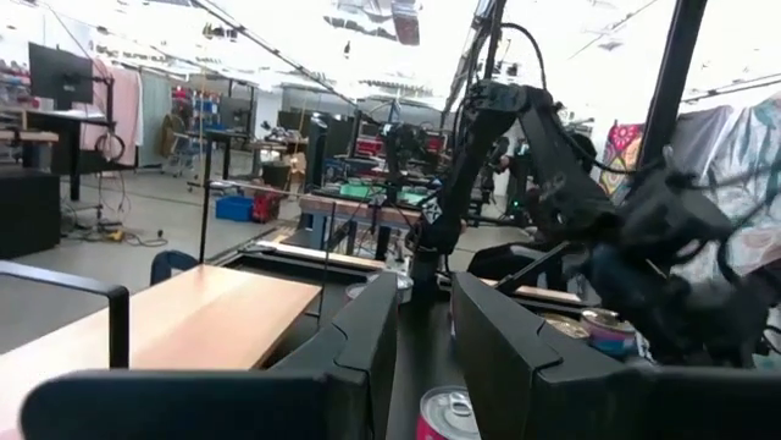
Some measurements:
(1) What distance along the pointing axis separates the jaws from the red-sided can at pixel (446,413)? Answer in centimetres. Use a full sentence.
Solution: The red-sided can at pixel (446,413) lies ahead of the gripper tips, along the gripper axis, by 21.8 cm.
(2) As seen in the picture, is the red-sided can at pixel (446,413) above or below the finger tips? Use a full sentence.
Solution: In the picture, the red-sided can at pixel (446,413) is below the finger tips.
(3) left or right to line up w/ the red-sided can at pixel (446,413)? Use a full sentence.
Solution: To grasp the red-sided can at pixel (446,413), the jaws have to slide right.
